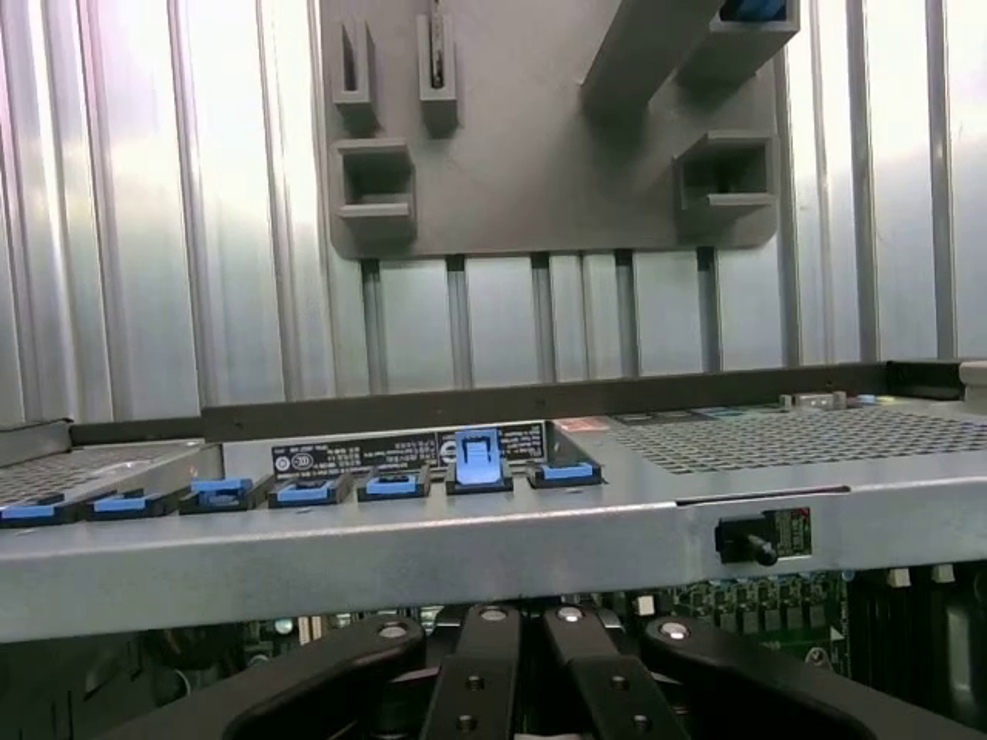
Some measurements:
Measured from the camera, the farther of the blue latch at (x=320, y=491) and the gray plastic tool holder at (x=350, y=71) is the gray plastic tool holder.
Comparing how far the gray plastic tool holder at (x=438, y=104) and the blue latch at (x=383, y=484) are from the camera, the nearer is the blue latch.
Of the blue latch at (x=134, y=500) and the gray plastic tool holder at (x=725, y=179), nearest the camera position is the blue latch.
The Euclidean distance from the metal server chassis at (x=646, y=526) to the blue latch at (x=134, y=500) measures 4.4 inches.
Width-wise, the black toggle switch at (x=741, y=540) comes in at 0.5 inches.
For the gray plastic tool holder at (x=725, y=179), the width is 1.7 inches.
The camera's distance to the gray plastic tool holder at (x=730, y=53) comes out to 10.2 inches.
